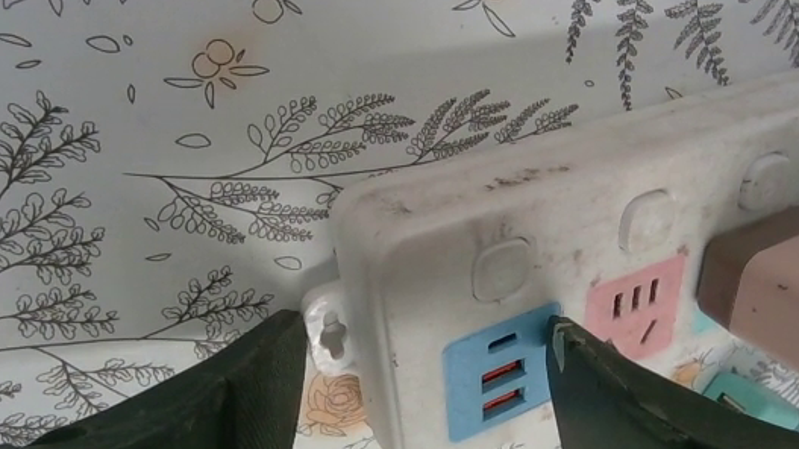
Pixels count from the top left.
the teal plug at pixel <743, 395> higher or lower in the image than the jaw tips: Lower.
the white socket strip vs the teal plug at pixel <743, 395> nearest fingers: The white socket strip.
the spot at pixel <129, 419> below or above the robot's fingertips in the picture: Below.
